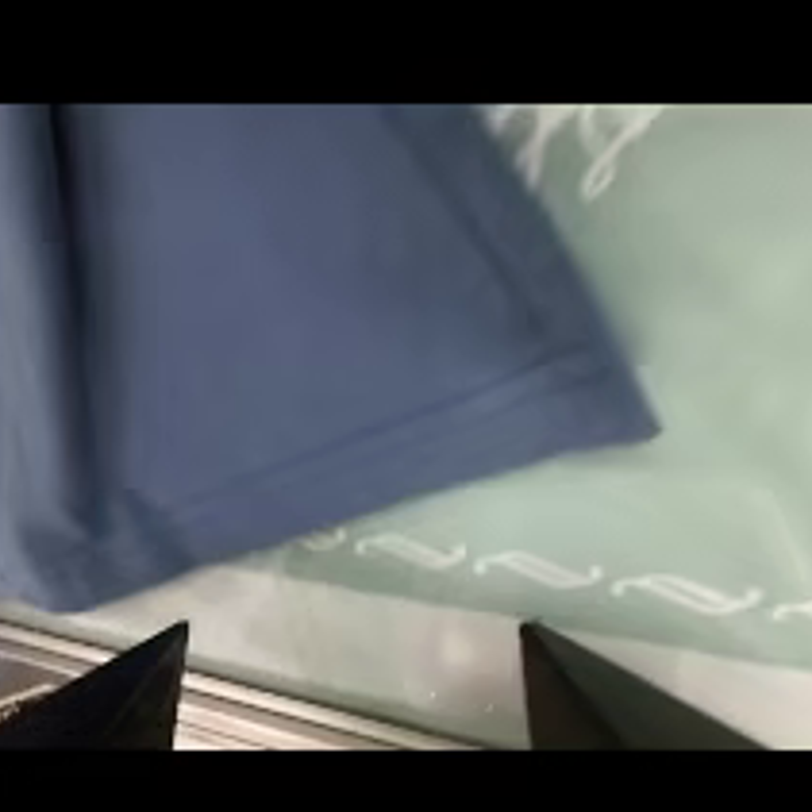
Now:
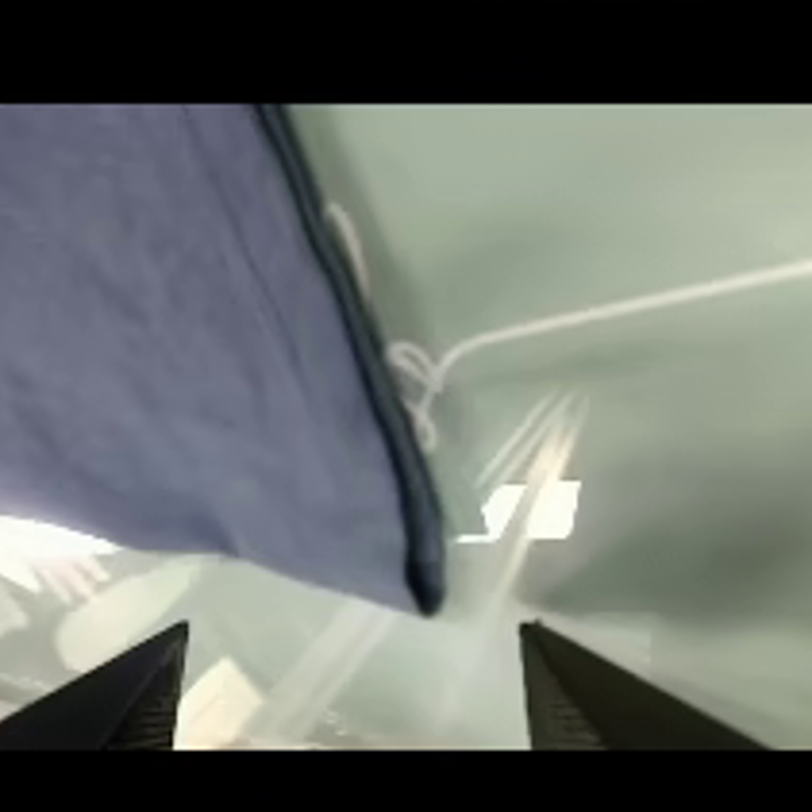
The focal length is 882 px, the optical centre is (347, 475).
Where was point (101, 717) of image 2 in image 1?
on the gripper
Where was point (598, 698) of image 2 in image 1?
on the gripper
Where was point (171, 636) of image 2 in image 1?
on the gripper
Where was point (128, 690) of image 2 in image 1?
on the gripper
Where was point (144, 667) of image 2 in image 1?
on the gripper
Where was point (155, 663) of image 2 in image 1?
on the gripper
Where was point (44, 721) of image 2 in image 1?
on the gripper
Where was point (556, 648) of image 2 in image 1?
on the gripper
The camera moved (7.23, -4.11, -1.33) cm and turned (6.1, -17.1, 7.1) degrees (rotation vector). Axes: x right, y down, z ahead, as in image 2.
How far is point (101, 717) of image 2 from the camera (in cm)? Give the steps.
In image 1: it moves with the camera, so can't triangulate
Depth by eye ≈ 14.4 cm
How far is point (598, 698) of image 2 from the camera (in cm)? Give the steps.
In image 1: it moves with the camera, so can't triangulate
Depth by eye ≈ 15.4 cm
